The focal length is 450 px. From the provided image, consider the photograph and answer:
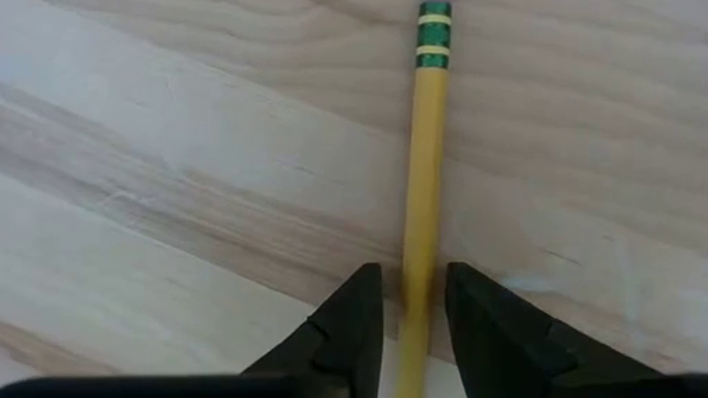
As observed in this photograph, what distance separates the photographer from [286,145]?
95mm

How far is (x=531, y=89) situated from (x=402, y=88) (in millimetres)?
26

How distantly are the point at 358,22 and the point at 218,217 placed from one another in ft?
0.165

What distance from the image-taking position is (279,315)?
0.320 ft

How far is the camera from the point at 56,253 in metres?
0.103

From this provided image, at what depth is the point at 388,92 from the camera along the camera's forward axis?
0.091 m

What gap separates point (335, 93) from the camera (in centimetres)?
9.3

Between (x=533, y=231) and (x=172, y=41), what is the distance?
8.5 cm

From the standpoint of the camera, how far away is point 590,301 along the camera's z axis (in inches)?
3.51

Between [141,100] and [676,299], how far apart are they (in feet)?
0.387

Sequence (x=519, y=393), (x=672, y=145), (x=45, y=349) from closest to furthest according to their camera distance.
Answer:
(x=519, y=393)
(x=672, y=145)
(x=45, y=349)

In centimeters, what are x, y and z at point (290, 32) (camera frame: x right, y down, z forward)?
(-1.3, -3.4, 9.3)

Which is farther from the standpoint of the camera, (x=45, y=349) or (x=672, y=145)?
(x=45, y=349)

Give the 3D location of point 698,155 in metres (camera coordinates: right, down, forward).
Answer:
(0.067, -0.009, 0.084)

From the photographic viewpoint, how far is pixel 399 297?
0.095m

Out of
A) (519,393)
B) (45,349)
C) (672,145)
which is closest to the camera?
(519,393)

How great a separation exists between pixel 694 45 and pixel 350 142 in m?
0.069

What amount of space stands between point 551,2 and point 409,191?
1.82 inches

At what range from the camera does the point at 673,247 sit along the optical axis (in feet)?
0.283

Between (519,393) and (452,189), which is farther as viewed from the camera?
(452,189)

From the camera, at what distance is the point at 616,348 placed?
8.9 cm

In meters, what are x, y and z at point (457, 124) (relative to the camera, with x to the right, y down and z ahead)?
(0.021, -0.015, 0.090)
